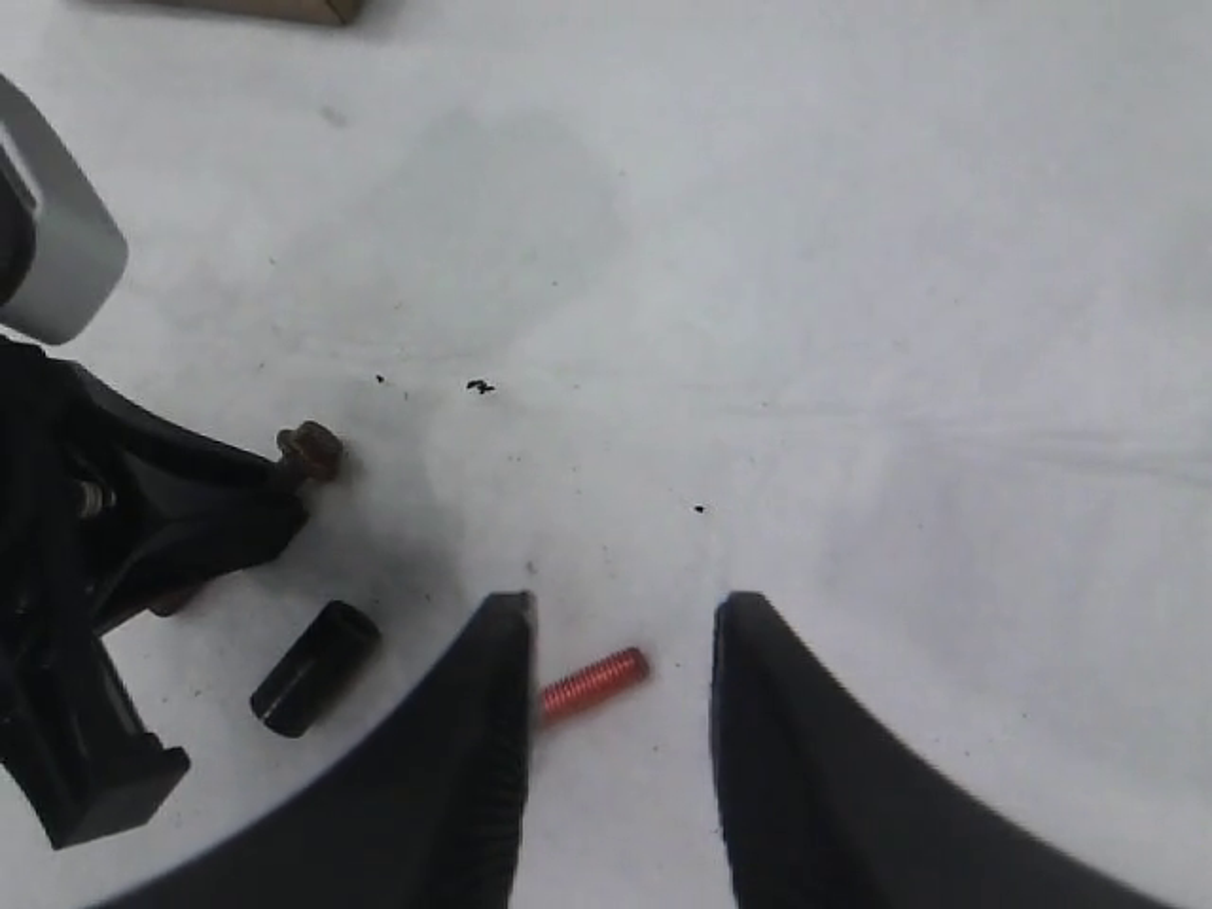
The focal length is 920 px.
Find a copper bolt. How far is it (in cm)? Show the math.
Position in the image: (616, 673)
Edges: (542, 711), (647, 658)
Apparent span = sqrt((647 - 542)^2 + (711 - 658)^2) = 118 px
True span: about 3.0 cm
Distance from the camera = focal length * true span / apparent span = 920 * 3.0 / 118 = 23.4 cm
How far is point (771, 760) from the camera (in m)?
0.09
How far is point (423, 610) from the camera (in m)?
0.26
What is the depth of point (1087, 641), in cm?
21.6
